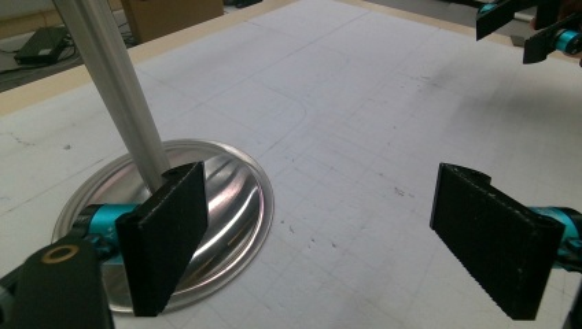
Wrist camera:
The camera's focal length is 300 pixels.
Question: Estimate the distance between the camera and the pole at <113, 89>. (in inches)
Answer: 5.6in

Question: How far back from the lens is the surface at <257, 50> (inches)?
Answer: 16.1in

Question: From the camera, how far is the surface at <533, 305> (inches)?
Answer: 2.6in

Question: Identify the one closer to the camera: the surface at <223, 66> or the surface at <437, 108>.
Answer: the surface at <437, 108>

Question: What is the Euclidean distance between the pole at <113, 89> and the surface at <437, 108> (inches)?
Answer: 11.9in

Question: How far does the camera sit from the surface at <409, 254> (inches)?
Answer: 7.8in

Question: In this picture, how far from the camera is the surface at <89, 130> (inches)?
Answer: 10.8in

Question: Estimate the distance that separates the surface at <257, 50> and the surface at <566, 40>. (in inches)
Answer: 12.7in

